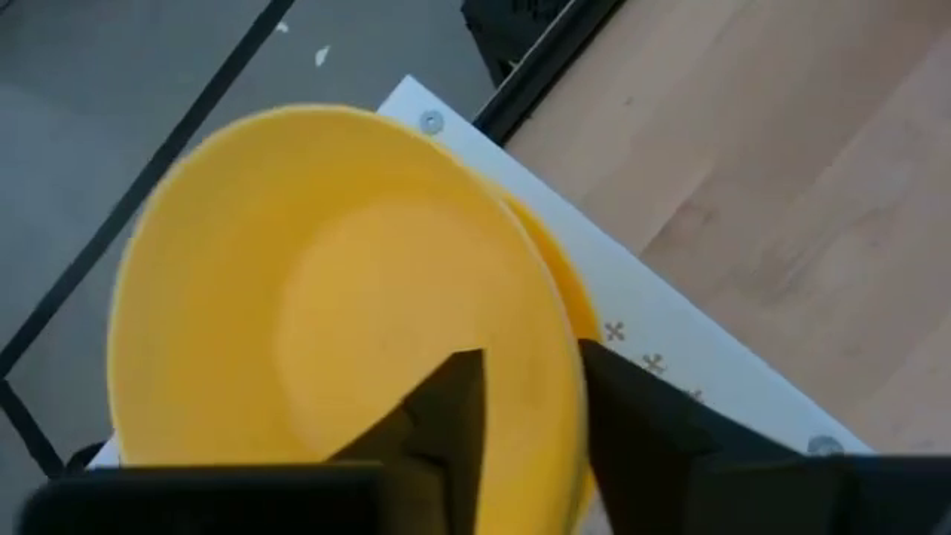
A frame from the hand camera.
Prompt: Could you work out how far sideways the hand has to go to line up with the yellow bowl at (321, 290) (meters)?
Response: left by 0.060m

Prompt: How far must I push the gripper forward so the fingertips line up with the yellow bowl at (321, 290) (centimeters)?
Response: approximately 4.3cm

